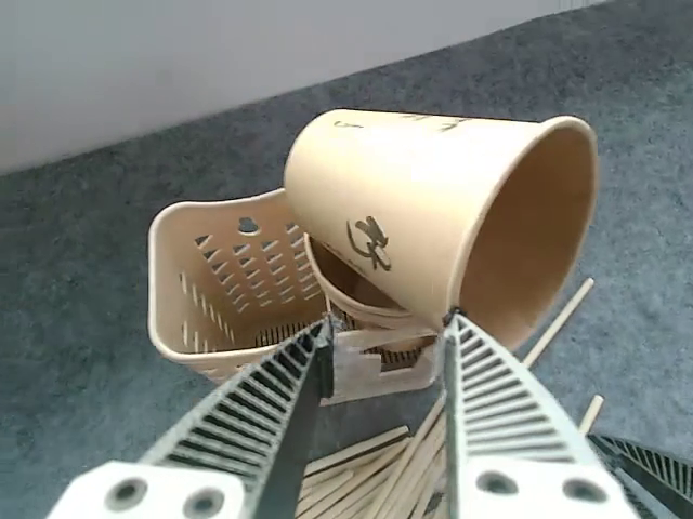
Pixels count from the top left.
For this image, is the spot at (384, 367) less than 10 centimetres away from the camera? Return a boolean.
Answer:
False
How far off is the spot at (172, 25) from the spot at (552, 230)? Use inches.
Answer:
12.7 inches.
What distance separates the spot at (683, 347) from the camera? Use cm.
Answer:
35.0 centimetres.
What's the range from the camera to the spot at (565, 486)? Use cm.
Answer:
7.5 centimetres.
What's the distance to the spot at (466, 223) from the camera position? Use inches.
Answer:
5.1 inches.
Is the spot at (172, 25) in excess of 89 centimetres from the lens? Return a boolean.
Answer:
False
